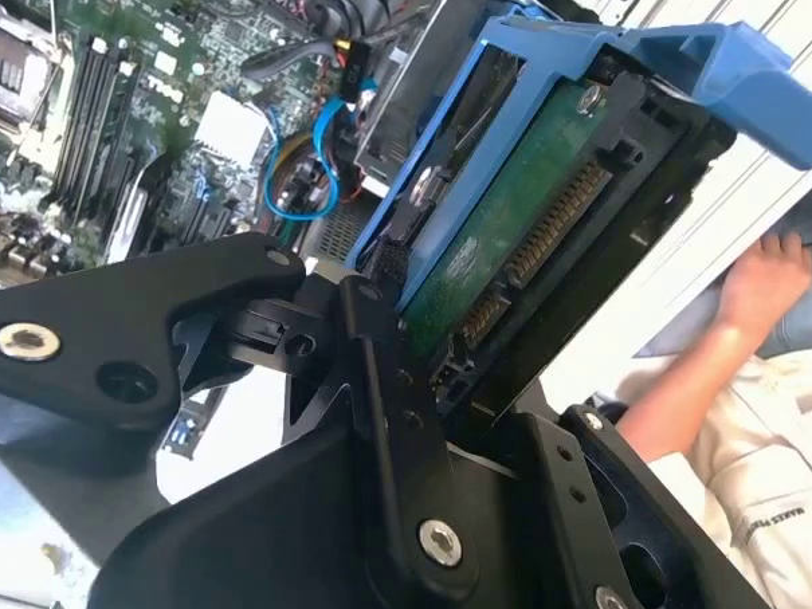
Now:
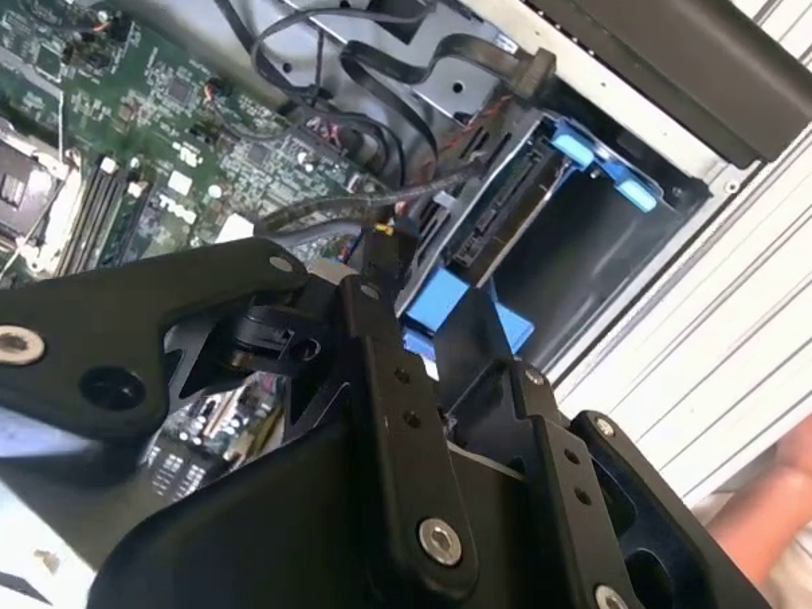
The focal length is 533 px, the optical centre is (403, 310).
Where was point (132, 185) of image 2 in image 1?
[123, 64]
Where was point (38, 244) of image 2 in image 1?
[40, 129]
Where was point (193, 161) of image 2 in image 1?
[176, 41]
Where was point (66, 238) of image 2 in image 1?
[66, 121]
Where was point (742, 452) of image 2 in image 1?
[677, 300]
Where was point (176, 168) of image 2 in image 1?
[160, 48]
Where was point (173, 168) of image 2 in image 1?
[158, 48]
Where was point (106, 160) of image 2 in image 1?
[97, 40]
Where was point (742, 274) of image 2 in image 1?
hidden
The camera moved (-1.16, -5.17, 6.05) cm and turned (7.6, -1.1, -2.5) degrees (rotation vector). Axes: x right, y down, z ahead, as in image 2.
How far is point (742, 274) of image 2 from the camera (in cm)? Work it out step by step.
Match in image 1: hidden, so can't triangulate
Depth ≈ 38.2 cm
